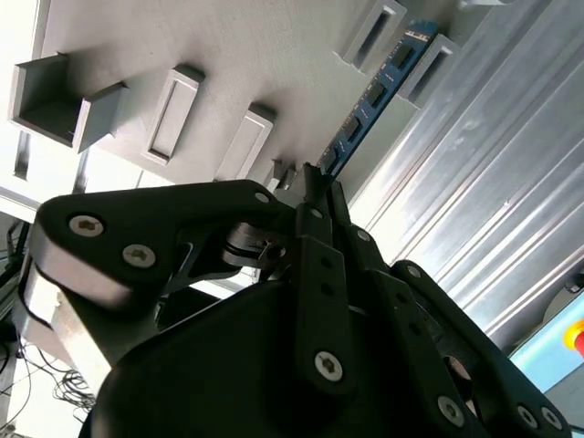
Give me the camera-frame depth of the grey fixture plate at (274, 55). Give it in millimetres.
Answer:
I'd estimate 204 millimetres.
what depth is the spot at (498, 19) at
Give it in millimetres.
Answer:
It's roughly 198 millimetres from the lens.
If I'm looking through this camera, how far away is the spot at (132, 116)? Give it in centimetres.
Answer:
About 22.4 centimetres.
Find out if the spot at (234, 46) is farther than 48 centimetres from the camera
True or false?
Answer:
false
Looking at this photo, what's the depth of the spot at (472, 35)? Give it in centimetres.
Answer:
It's 20.1 centimetres away.
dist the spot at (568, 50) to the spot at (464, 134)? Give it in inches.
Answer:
Roughly 2.7 inches in a straight line.
